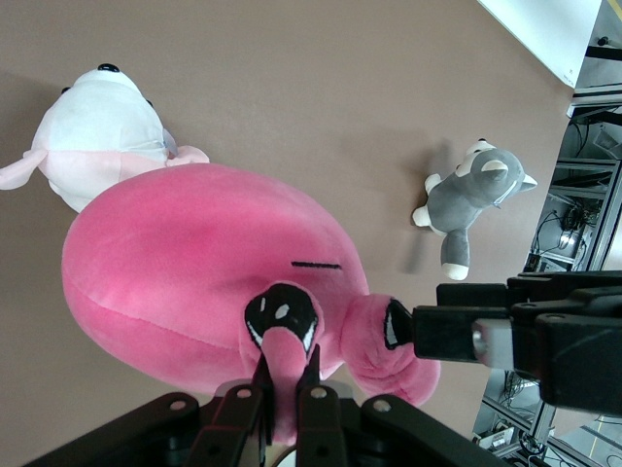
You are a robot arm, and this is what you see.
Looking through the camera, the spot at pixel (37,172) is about 41 cm away.
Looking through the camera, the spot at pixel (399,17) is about 65 cm away.
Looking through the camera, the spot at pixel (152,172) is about 21 cm away.
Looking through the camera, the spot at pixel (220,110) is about 51 cm away.
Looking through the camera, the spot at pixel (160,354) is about 18 cm away.
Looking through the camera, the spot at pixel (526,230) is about 108 cm away.
